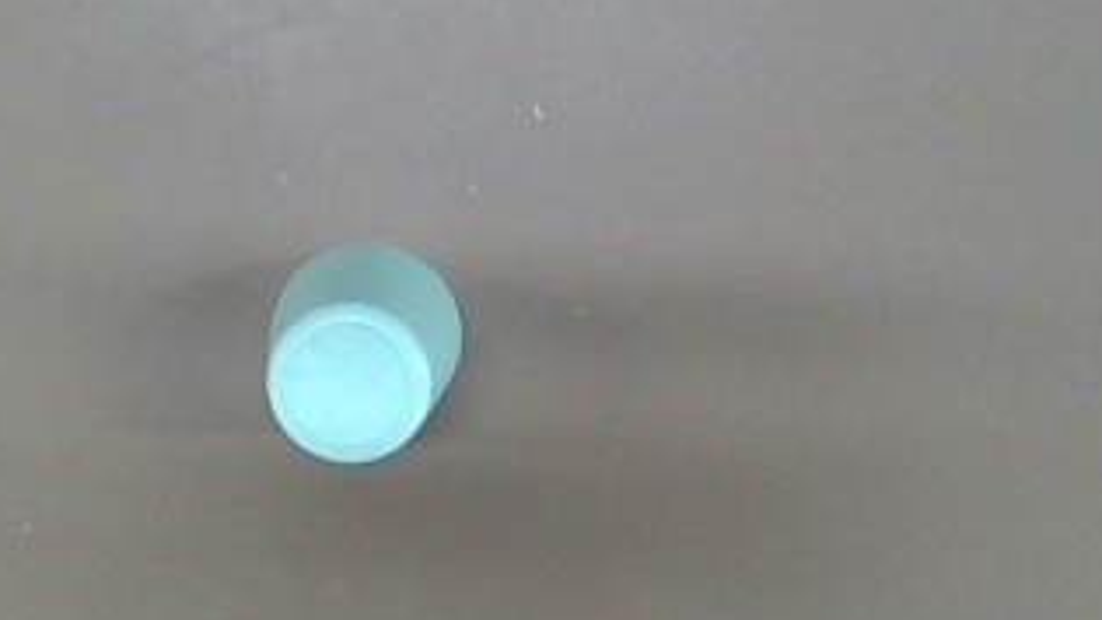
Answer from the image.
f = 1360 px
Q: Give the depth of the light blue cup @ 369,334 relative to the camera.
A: 46.2 cm
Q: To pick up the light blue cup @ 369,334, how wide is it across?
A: 6.6 cm
